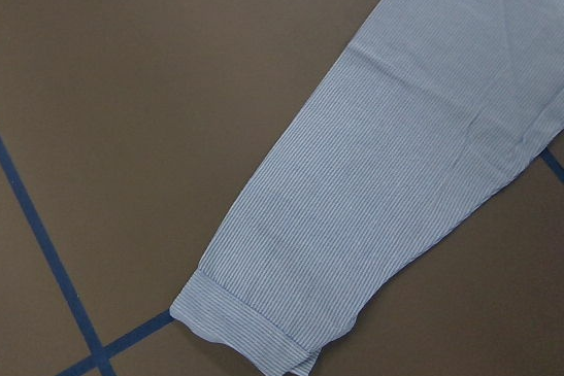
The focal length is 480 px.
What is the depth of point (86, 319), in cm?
38.0
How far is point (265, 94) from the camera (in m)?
0.428
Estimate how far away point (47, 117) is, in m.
0.426
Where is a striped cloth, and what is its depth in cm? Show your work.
Location: (438, 103)
Edges: (325, 77), (482, 202)
Apparent span = √((482 − 325)² + (202 − 77)²) = 201 px
Physical span ≈ 16.8 cm
Depth = focal length × physical span ÷ apparent span = 480 × 16.8 ÷ 201 = 40.1 cm
